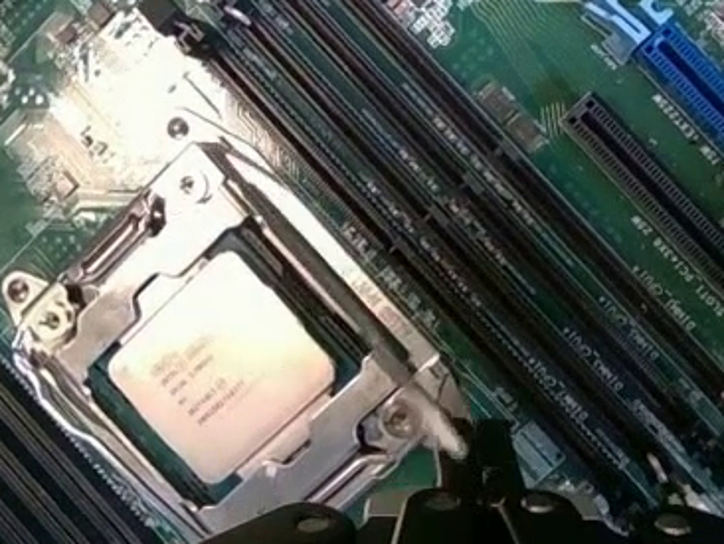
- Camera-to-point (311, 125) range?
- approx. 16.8 centimeters
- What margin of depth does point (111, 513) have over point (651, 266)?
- approx. 2.8 centimeters
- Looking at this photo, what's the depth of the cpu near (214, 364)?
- approx. 17.4 centimeters
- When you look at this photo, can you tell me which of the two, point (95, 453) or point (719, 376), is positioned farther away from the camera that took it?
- point (95, 453)
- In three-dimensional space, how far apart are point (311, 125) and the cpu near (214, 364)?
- approx. 5.6 centimeters
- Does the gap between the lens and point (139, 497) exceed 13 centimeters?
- yes
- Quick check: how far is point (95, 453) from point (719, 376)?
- approx. 14.1 centimeters
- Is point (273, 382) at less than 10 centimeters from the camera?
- no
